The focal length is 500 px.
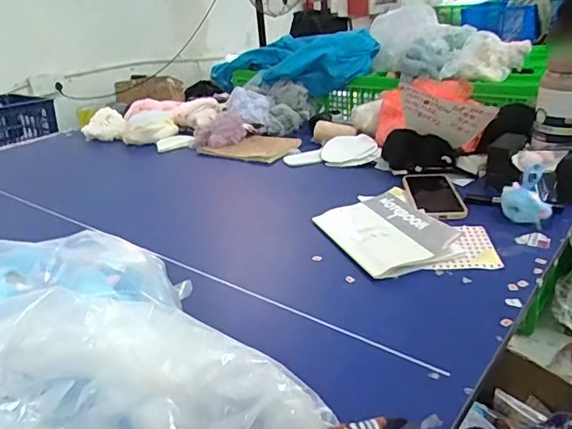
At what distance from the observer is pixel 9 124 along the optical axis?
183.1 cm

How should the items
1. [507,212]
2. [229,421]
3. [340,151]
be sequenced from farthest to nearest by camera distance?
[340,151]
[507,212]
[229,421]

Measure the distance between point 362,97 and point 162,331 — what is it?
1072 millimetres

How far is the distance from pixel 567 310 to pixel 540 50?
34.35 inches

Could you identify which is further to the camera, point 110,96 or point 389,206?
point 110,96

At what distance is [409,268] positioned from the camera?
64.0cm

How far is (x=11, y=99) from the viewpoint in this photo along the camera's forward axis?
1.90 meters

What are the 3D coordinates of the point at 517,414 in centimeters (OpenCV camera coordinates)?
(40.0, 34.4, 86.0)

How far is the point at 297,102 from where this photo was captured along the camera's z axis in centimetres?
127.0

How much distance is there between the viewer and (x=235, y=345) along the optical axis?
0.38m

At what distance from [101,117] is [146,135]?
18.1 centimetres

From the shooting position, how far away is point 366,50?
1262mm

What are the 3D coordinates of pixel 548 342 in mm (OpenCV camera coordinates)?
(656, 321, 1246)

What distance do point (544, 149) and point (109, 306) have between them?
758mm

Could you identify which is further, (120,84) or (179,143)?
(120,84)

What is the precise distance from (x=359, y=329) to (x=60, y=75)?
221.7cm

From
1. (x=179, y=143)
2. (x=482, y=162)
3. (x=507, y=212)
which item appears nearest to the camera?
(x=507, y=212)

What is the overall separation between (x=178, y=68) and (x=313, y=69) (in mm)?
1529

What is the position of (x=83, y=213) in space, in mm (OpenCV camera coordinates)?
(-417, -2, 1025)

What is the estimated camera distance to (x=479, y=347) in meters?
0.51

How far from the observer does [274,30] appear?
2142 millimetres

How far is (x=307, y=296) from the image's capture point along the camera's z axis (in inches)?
24.10

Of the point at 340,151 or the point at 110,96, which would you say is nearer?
the point at 340,151
